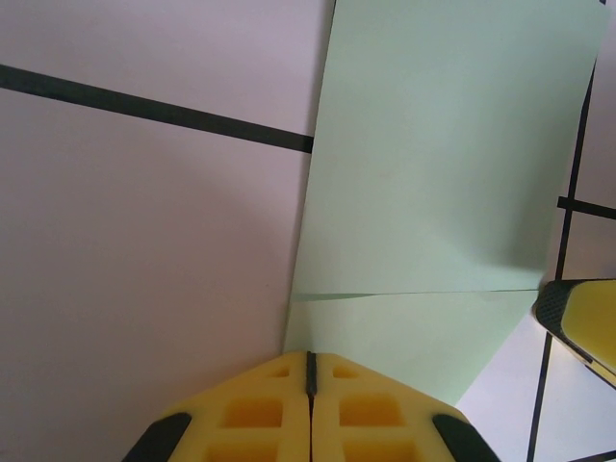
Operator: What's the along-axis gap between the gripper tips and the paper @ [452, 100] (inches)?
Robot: It's 1.8 in.
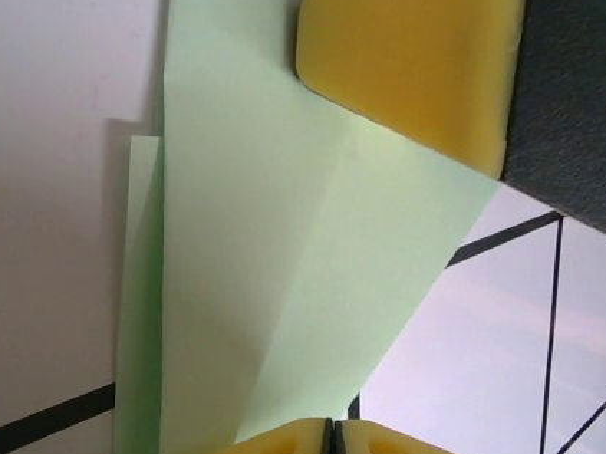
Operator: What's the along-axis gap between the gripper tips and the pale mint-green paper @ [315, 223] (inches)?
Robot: It's 1.1 in.
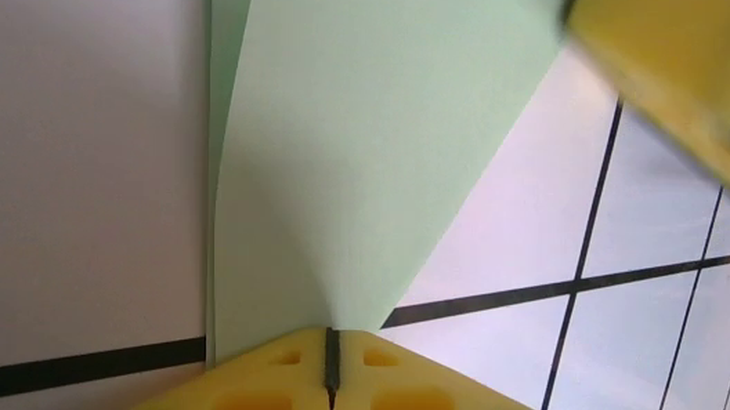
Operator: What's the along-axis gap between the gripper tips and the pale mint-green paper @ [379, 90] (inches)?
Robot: It's 0.7 in.
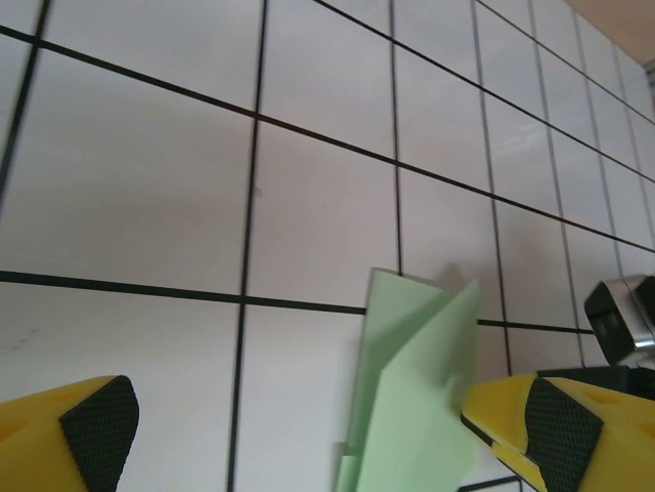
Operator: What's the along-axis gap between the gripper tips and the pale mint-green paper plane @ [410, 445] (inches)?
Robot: It's 3.1 in.
